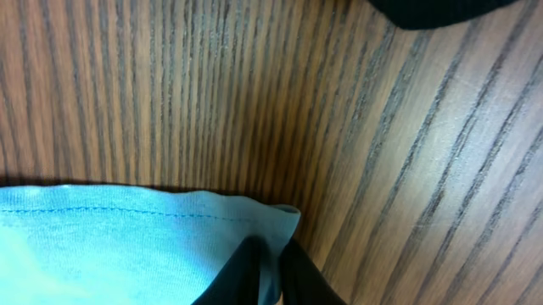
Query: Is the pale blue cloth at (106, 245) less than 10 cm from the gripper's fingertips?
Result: Yes.
